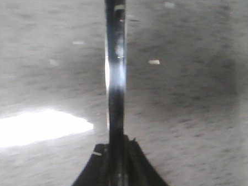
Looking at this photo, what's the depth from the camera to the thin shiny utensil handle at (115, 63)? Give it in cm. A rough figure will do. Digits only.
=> 10
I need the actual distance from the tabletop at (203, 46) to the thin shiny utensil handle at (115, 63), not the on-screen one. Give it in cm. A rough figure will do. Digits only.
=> 11
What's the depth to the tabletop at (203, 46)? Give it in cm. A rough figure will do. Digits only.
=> 18
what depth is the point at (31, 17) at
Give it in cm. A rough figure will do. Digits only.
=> 17
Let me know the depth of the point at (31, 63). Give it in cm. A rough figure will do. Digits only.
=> 18
